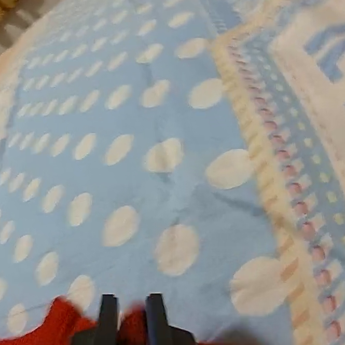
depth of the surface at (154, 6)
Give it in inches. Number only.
16.0
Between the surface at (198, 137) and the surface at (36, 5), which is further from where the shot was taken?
surface at (36, 5)
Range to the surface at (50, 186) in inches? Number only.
12.6
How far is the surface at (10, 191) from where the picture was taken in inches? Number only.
14.8
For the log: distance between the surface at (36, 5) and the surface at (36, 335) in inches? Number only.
82.6
